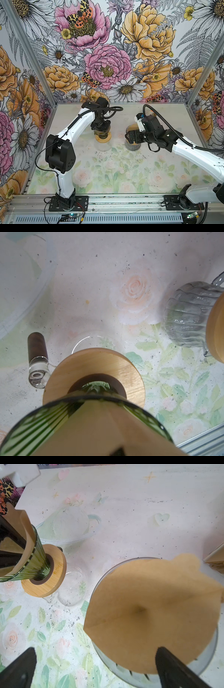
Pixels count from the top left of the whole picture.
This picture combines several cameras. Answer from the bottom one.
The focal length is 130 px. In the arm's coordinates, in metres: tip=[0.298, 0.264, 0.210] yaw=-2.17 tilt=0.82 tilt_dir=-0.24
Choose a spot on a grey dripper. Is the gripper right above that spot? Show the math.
Grey dripper: pixel (207, 662)
Where the gripper would land: (102, 649)
Offset right in the image: about 0.080 m
Offset up in the image: about -0.006 m
Image right, in the arm's axes = (cos(yaw), sin(yaw)) = (cos(-2.17), sin(-2.17)) = (-0.564, -0.826)
Image up, in the arm's axes = (-sin(yaw), cos(yaw)) = (0.826, -0.564)
Move = offset right * image right + offset up * image up = 0.080 * (-0.564, -0.826) + (-0.006) * (0.826, -0.564) = (-0.050, -0.063) m
Target = tip + move = (0.298, 0.264) + (-0.050, -0.063) = (0.248, 0.201) m
Length of the move = sqrt((-0.050)^2 + (-0.063)^2) = 0.080 m
Lined up (within 0.02 m)? 0.080 >= 0.02, so no
